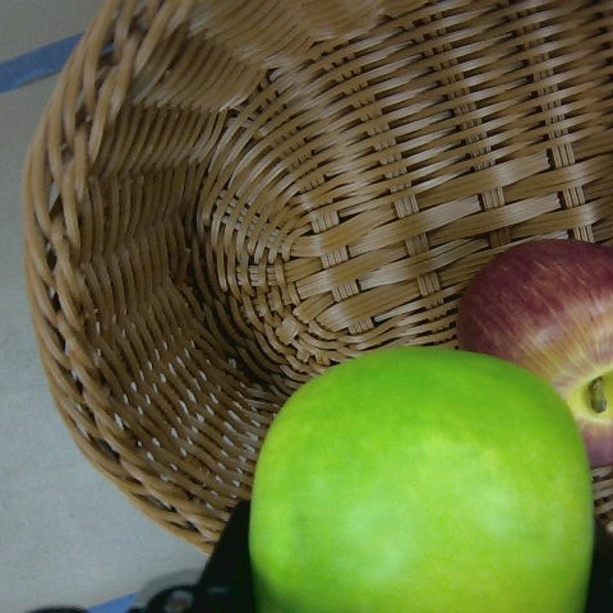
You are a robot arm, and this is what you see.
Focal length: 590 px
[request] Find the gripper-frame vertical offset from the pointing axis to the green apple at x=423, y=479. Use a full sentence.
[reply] To bring the jaws onto the green apple at x=423, y=479 vertically in the wrist view, the gripper should travel 0.032m up.
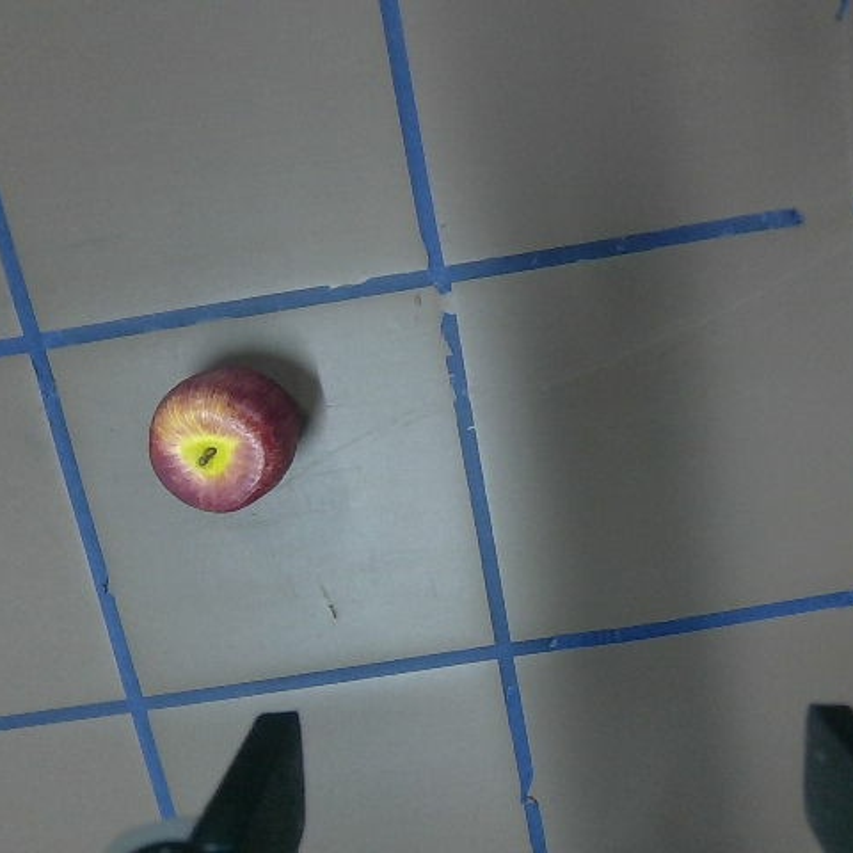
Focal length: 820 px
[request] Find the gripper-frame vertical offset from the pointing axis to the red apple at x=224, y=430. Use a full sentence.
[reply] To bring the jaws onto the red apple at x=224, y=430 vertically in the wrist view, the gripper should travel 0.027m up.
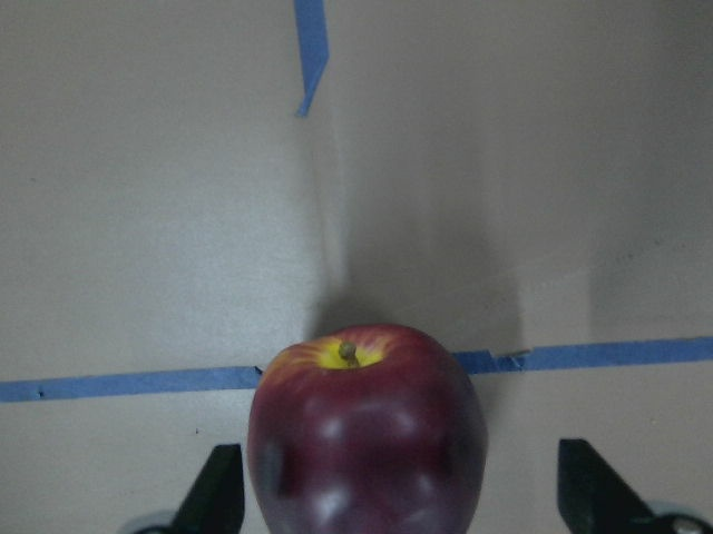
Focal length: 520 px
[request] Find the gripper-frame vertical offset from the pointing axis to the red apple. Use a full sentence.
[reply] To bring the jaws onto the red apple vertically in the wrist view, the gripper should travel 0.012m up.
